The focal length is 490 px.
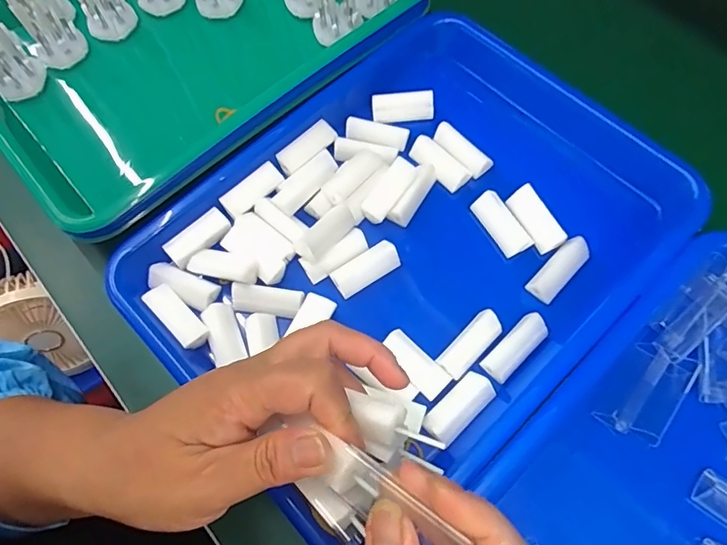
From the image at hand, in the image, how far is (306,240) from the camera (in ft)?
1.036

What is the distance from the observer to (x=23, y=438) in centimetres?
23.5

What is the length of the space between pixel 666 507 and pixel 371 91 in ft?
1.089

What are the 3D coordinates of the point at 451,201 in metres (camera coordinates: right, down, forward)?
(0.063, -0.051, 0.361)

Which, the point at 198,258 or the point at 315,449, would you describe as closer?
the point at 315,449

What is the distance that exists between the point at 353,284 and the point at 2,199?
34.1 centimetres

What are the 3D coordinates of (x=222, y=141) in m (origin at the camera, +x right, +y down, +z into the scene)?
(-0.097, -0.090, 0.337)

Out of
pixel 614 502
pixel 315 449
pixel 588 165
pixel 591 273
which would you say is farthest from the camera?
pixel 588 165

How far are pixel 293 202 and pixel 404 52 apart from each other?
154 mm

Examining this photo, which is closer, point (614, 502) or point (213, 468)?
point (213, 468)

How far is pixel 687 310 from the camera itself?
12.00 inches

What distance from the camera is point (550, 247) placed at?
339 millimetres

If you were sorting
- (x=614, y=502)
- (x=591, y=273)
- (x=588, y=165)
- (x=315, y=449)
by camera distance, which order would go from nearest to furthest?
1. (x=315, y=449)
2. (x=614, y=502)
3. (x=591, y=273)
4. (x=588, y=165)

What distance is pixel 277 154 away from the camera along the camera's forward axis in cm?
35.0

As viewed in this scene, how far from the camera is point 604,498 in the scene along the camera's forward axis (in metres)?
0.289

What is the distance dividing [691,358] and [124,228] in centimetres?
36.2

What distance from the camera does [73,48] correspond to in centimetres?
38.3

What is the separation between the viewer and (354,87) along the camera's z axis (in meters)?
0.375

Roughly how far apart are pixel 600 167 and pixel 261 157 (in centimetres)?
24.8

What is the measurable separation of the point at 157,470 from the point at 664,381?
283mm

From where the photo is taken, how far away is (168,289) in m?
0.313

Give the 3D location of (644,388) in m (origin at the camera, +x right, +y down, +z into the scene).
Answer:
(0.168, 0.070, 0.301)

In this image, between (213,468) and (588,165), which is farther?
(588,165)
